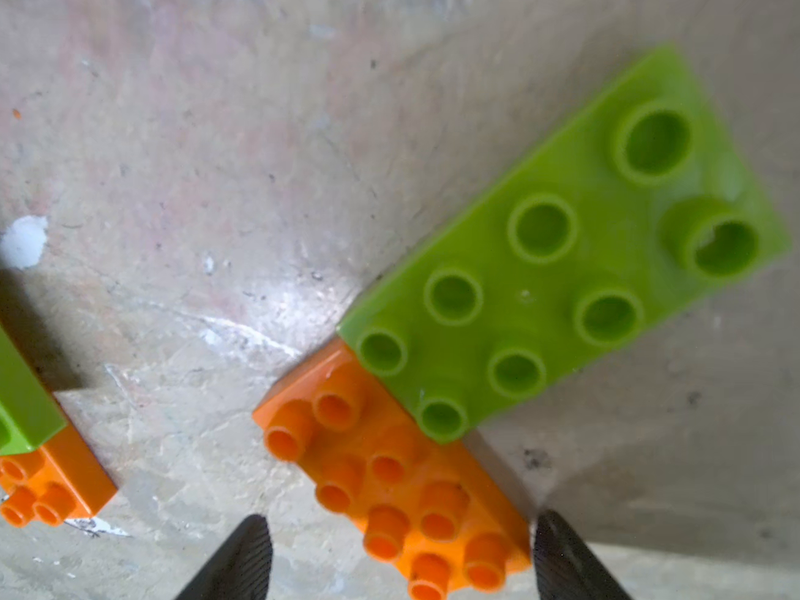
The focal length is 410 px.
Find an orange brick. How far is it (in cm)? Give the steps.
Location: (427, 506)
Opposite edges: (292, 371), (500, 588)
Size in the image = √((500 − 292)² + (588 − 371)²) = 301 px
Real size ≈ 6.3 cm
Depth = focal length × real size ÷ size in the image = 410 × 6.3 ÷ 301 = 8.6 cm
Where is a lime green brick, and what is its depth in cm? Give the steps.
Location: (631, 218)
Opposite edges: (500, 180), (607, 350)
Size in the image = √((607 − 500)² + (350 − 180)²) = 201 px
Real size ≈ 2.8 cm
Depth = focal length × real size ÷ size in the image = 410 × 2.8 ÷ 201 = 5.7 cm
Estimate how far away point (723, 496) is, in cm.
8.5
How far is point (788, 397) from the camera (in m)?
0.074
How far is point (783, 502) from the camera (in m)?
0.082
